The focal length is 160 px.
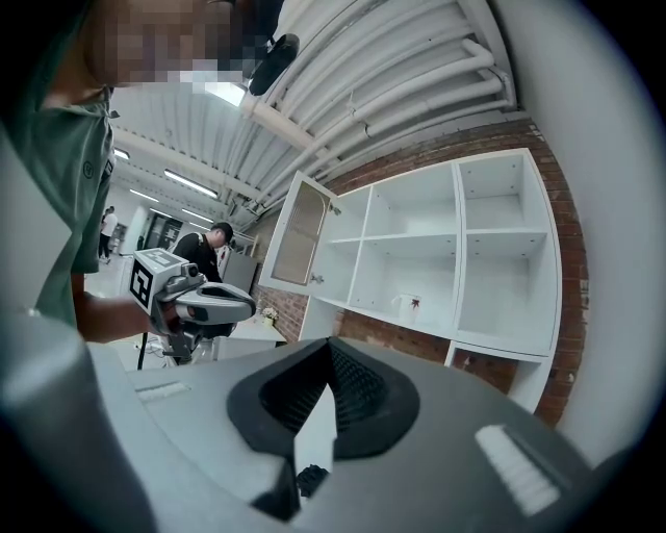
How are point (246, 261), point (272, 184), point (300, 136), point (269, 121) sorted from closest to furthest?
point (269, 121) < point (300, 136) < point (272, 184) < point (246, 261)

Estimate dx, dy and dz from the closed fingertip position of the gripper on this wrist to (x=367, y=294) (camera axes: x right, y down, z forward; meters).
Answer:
(0.198, 0.104, 0.619)

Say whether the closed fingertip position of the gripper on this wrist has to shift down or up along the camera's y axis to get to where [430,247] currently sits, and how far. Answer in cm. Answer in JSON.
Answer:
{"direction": "up", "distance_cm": 10.7}

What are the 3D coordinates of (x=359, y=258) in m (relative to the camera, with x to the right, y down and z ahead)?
(0.141, -0.009, 0.686)

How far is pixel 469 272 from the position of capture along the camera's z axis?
51.8cm

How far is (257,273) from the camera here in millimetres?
2647

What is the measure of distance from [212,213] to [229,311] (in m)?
5.84

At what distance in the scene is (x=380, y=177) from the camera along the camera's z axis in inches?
45.23

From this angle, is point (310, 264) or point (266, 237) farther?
point (266, 237)

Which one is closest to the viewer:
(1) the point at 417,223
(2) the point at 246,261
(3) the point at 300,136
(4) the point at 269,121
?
(1) the point at 417,223

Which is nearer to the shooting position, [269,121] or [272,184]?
[269,121]

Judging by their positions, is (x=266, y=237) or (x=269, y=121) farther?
(x=266, y=237)

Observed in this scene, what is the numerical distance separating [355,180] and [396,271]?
1.00 metres

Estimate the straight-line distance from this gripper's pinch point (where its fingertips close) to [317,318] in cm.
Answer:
83.5

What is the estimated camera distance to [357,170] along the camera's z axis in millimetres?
1401

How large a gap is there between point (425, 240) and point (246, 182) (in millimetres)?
3280

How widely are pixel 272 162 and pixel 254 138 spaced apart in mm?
459

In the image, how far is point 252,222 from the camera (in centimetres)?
390.4

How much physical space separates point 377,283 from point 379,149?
44.81 inches

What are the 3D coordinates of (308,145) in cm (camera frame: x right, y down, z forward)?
(-20.3, -125.6, 149.9)

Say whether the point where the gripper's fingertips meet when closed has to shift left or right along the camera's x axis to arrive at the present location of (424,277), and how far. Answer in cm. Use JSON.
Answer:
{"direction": "right", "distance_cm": 45.5}

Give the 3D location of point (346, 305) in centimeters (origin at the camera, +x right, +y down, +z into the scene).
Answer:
(7.9, 19.0, 65.6)

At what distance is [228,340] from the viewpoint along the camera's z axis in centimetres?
107.9

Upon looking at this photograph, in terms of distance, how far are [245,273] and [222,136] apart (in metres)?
2.12

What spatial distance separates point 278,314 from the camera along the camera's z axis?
67.11 inches

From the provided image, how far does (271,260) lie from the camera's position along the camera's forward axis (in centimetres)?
72.9

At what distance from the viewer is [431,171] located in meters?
0.54
